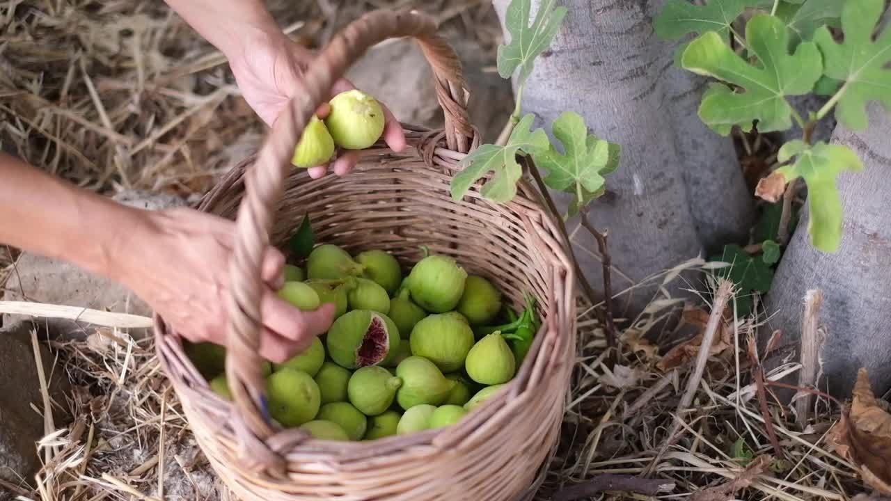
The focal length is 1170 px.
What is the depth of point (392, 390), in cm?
91.3
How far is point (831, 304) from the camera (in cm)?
95.8
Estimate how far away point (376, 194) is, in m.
1.032
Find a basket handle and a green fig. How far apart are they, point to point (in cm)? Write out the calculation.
Basket handle: pixel (280, 167), depth: about 71.3 cm
Green fig: pixel (363, 339), depth: about 94.2 cm
Difference in the image plane: about 12.7 cm
Depth difference = 94.2 - 71.3 = 22.9 cm
Distance = sqrt(difference in the image plane^2 + depth difference^2) = sqrt(12.7^2 + 22.9^2) = 26.2 cm
